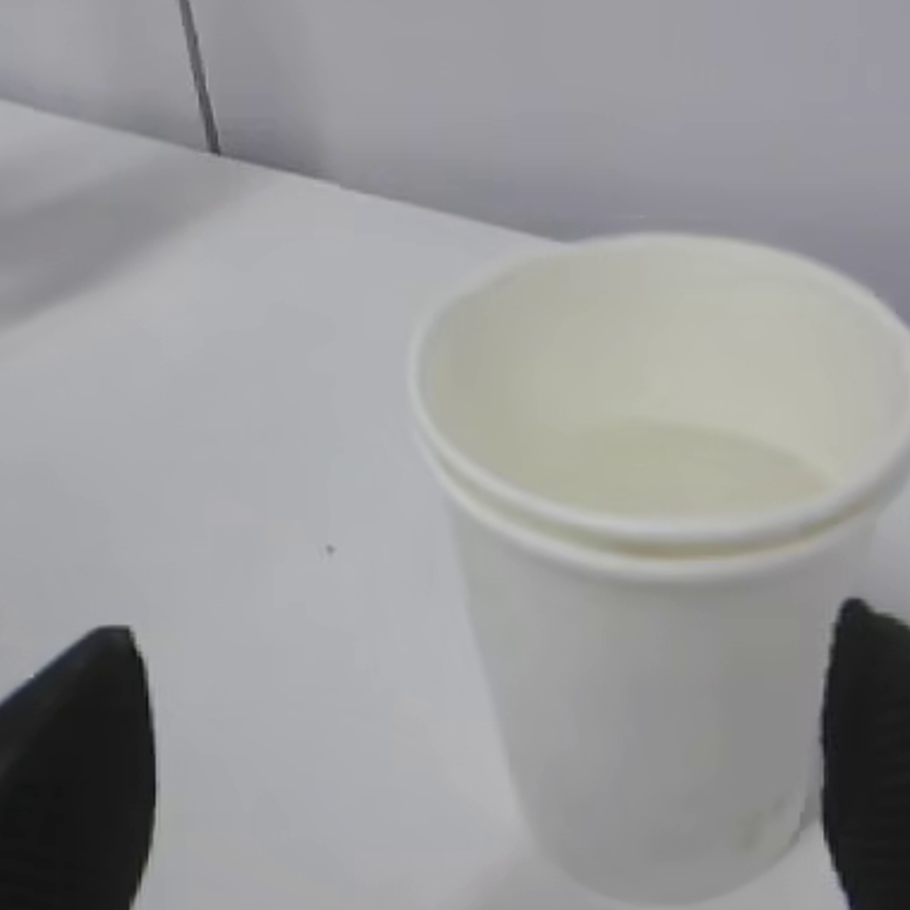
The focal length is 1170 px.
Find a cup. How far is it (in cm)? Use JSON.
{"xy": [671, 425], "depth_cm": 21.0}
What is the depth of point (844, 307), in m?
0.18
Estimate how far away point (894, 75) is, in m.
0.35
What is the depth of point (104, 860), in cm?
9.9
